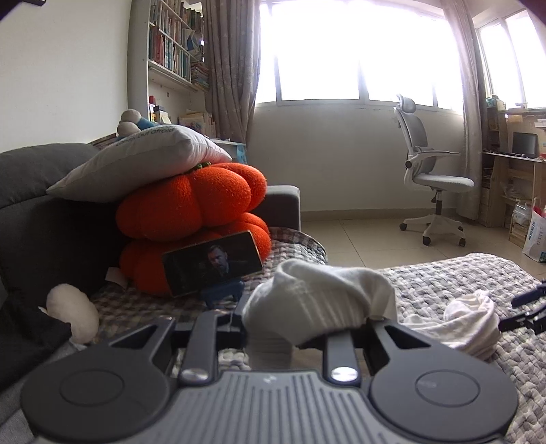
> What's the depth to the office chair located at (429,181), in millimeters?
1474 mm
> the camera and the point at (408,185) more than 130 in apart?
no
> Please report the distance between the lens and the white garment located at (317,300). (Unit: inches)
3.6 in
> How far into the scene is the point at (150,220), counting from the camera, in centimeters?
44.3 cm
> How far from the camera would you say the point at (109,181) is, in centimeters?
43.5 cm
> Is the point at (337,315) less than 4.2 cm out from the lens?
no
